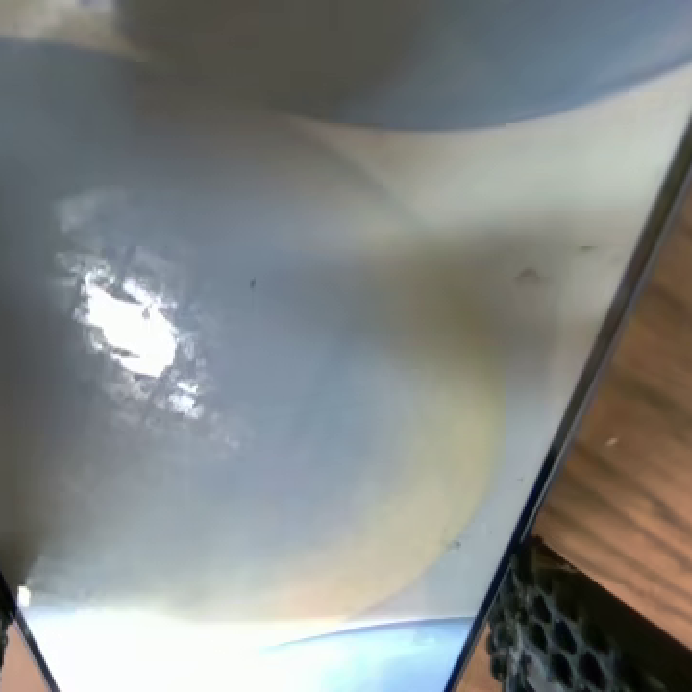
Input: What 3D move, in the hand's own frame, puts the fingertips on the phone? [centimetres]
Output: 0.1 centimetres to the left, 5.2 centimetres up, 0.0 centimetres back
